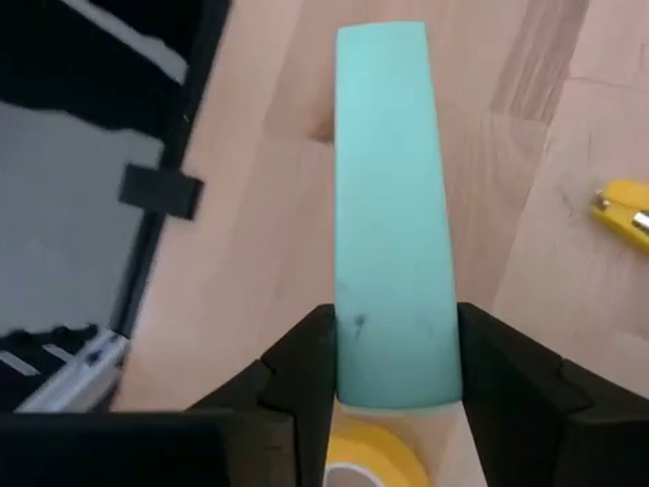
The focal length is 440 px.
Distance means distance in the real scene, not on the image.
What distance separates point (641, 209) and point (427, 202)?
106 mm

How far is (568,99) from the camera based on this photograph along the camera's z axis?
185mm

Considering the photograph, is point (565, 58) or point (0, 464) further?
point (565, 58)

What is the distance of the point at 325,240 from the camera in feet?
0.740

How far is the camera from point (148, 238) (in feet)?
0.890

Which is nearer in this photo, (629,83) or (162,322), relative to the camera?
(629,83)

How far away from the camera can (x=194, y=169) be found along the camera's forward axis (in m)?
0.263

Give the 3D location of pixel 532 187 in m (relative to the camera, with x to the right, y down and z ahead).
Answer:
(0.092, -0.025, 0.188)

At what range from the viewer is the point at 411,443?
0.199m

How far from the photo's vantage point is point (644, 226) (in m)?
0.157

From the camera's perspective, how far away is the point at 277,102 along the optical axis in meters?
0.244

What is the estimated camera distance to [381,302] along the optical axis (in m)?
0.099

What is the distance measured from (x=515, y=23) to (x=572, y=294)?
12.5 cm

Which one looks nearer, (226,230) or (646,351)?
(646,351)

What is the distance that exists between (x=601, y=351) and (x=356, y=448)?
0.110m

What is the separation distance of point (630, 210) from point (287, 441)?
0.163 m

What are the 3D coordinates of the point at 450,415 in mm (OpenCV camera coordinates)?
(57, 78, 194)
